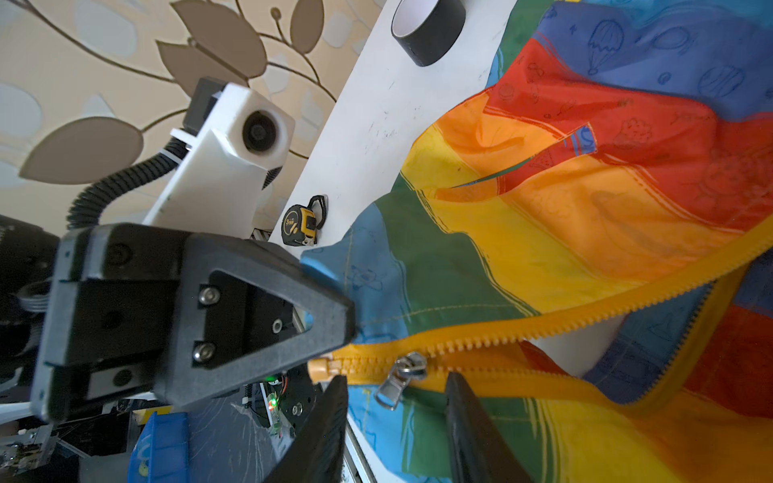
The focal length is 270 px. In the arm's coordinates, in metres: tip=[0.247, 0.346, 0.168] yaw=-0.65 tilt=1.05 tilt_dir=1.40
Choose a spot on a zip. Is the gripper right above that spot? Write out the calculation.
Zip: at (480, 342)
Where the gripper would land: (393, 389)
Offset right in the picture ≈ 0.024 m
Offset up in the picture ≈ 0.015 m
Picture right, in the arm's axes = (cos(yaw), sin(yaw)) = (cos(-0.65), sin(-0.65)) = (0.796, -0.605)
Picture up, in the arm's axes = (-sin(yaw), cos(yaw)) = (0.605, 0.796)
Move = offset right · picture right + offset up · picture up = 0.024 · (0.796, -0.605) + 0.015 · (0.605, 0.796) = (0.028, -0.003) m
Target = tip + move = (0.247, 0.346) + (0.028, -0.003) = (0.275, 0.343) m
Length of the move = √(0.028² + (-0.003)²) = 0.028 m
Lined up (within 0.02 m)? 0.028 ≥ 0.02, so no
